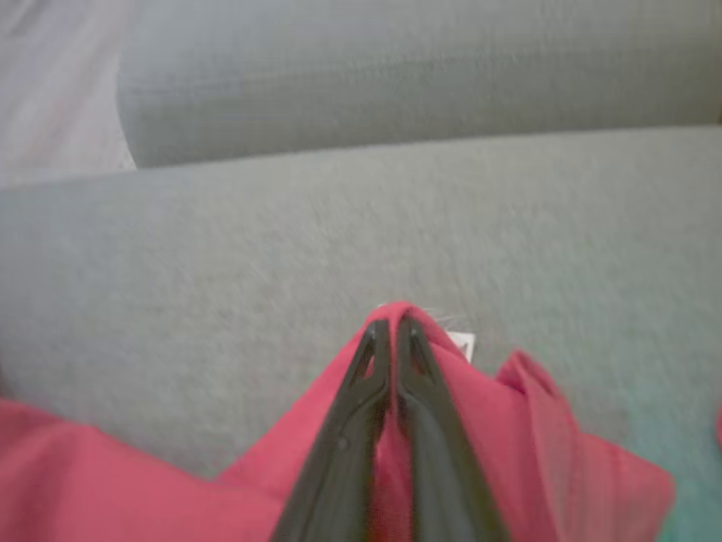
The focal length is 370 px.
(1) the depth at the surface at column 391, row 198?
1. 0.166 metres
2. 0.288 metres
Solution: 1. 0.166 metres
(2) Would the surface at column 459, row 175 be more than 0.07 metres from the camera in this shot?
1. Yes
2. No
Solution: 1. Yes
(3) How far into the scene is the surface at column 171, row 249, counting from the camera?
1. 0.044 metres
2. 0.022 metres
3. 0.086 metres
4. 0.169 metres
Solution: 4. 0.169 metres
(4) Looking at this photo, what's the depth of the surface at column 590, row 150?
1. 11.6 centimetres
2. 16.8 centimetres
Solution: 2. 16.8 centimetres
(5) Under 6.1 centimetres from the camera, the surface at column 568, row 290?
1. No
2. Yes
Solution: 1. No
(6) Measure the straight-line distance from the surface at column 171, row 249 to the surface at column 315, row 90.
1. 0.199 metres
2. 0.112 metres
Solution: 1. 0.199 metres
